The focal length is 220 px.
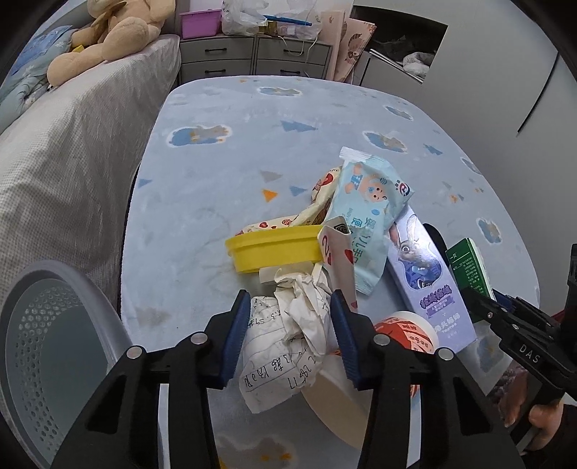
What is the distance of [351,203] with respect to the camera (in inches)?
6.24

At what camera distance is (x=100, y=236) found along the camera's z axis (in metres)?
0.40

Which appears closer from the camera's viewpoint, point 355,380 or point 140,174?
point 355,380

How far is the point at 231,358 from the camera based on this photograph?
7.6 cm

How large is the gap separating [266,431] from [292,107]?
41.9cm

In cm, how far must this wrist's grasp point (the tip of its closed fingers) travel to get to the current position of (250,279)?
4.9

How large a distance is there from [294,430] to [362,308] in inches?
4.36

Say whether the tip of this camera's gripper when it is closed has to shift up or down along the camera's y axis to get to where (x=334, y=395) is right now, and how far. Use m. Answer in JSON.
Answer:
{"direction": "down", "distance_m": 0.037}

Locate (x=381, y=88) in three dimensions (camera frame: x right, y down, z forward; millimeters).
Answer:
(514, -889, 942)

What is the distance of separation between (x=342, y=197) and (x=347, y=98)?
384 mm

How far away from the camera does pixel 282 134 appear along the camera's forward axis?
27.3cm

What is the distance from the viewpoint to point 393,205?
0.518 ft

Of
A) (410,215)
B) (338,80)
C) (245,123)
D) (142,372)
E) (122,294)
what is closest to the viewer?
(142,372)

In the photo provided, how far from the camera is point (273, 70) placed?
1.07m

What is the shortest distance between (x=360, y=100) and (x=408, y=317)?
19.06 inches

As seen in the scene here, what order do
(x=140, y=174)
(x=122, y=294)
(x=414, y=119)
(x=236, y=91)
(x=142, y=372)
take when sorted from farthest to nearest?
(x=414, y=119)
(x=236, y=91)
(x=140, y=174)
(x=122, y=294)
(x=142, y=372)

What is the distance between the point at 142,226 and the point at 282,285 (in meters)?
0.15

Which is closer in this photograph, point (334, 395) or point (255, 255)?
point (334, 395)

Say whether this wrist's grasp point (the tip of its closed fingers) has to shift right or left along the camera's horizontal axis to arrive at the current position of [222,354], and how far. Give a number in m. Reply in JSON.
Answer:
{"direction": "left", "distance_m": 0.024}

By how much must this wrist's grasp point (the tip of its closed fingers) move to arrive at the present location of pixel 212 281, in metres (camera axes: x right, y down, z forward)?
(-0.059, -0.008, 0.032)

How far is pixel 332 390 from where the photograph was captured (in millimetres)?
89

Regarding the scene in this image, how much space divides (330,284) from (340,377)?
0.175 ft

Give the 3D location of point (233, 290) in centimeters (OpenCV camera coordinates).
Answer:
(-4.3, 3.4, 16.2)

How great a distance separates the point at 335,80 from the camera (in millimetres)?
1189

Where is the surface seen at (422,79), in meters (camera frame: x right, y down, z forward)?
(0.630, -0.794, 0.689)

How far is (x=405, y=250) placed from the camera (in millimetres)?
166

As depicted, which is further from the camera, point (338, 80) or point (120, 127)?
point (338, 80)
